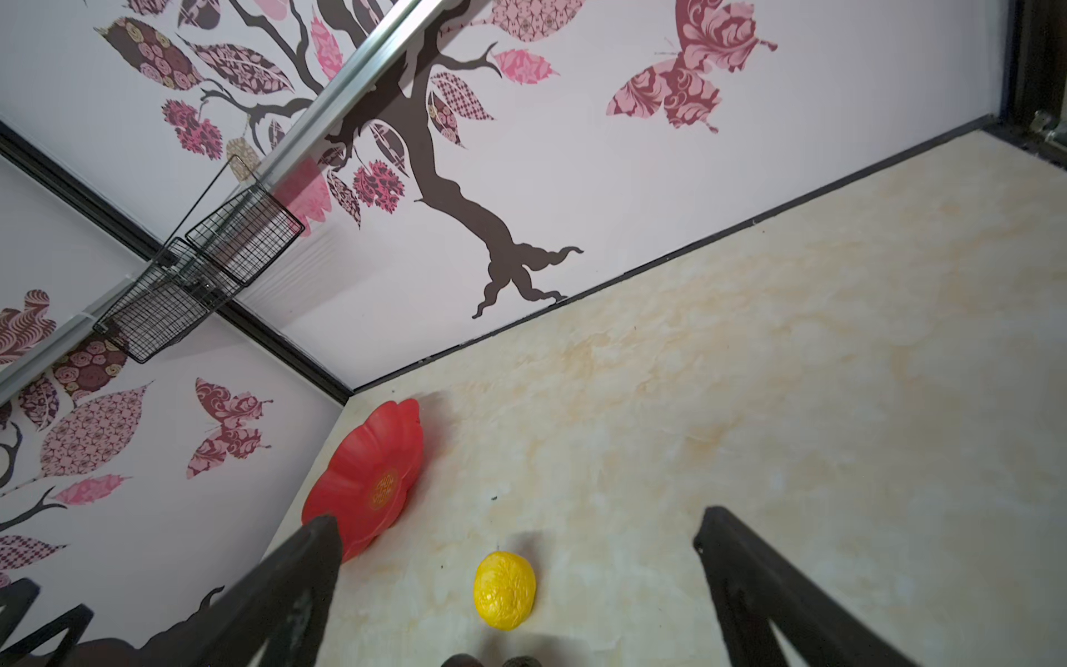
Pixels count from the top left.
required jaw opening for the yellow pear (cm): 5.7
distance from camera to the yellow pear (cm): 32.7
